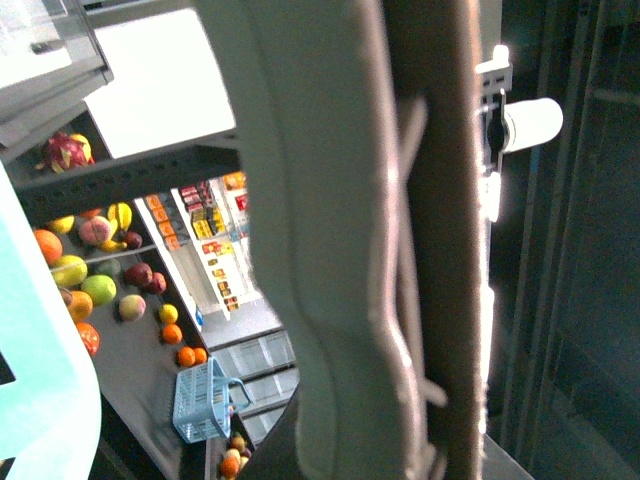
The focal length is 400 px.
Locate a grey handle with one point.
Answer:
[340, 251]

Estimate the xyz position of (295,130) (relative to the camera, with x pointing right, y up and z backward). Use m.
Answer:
(-0.004, 0.018, -0.061)

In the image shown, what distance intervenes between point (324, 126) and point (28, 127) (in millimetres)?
883

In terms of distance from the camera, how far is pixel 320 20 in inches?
2.19

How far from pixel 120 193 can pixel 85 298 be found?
17.98 inches

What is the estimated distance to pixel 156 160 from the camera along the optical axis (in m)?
0.597

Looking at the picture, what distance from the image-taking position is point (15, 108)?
70.5cm

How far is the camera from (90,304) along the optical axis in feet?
3.114

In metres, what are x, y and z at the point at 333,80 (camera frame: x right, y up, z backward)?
(0.002, 0.024, -0.058)

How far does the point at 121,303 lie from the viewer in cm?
124.1

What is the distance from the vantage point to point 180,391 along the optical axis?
4.931 ft

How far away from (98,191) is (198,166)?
15.5 cm

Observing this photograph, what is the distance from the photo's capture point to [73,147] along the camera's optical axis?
3.432 feet

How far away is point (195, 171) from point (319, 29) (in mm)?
602

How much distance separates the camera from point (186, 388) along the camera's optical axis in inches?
59.45
